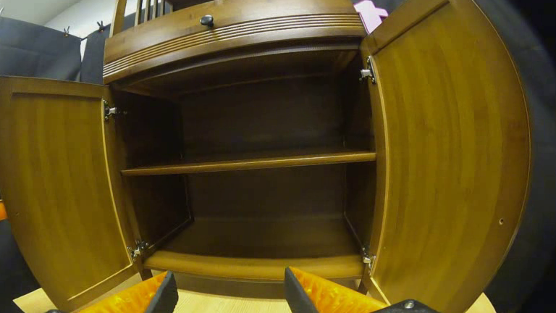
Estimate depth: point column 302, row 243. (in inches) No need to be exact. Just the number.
24
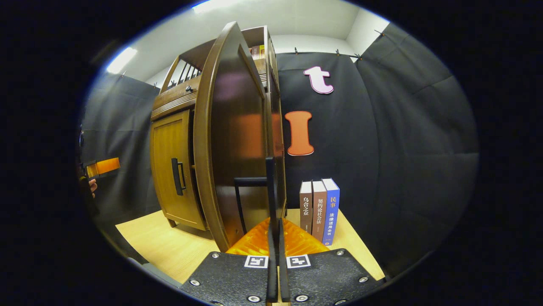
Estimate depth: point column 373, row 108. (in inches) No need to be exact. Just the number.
29
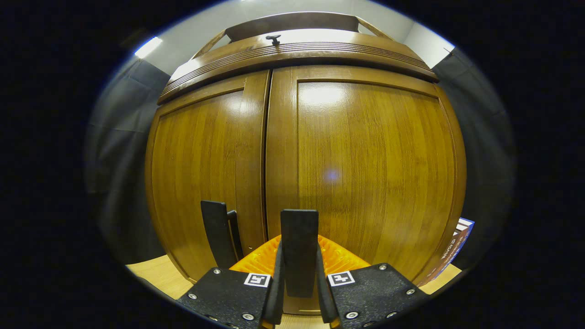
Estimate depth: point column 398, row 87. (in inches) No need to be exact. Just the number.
5
